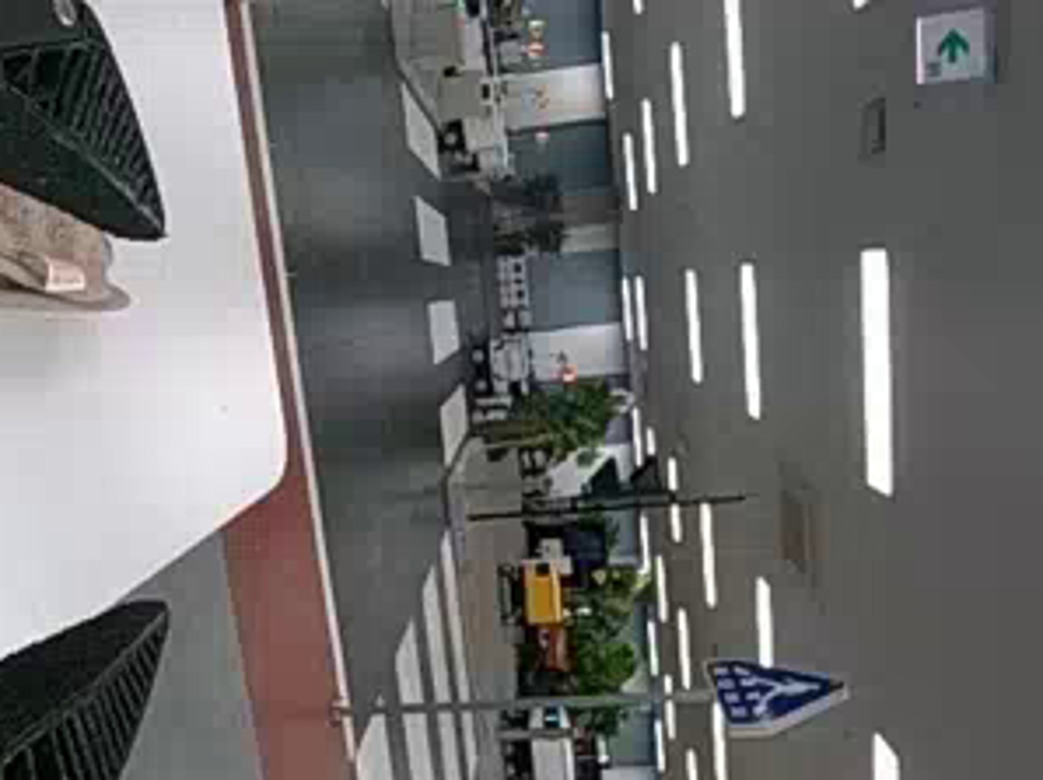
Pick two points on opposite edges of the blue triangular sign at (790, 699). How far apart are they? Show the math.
Actual size ≈ 45.0 cm
Endpoints: (715, 699), (841, 699)
Apparent size = 841 - 715 = 126 px
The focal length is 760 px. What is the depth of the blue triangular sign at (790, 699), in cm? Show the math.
Depth = focal length · actual size / apparent size = 760 · 45.0 / 126 = 271.4 cm
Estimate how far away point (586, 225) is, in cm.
1332.9
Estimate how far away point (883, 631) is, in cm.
416.6
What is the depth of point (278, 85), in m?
3.369
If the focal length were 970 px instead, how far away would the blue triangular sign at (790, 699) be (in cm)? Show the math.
Depth = focal length · actual size / apparent size = 970 · 45.0 / 126 = 346.4 cm
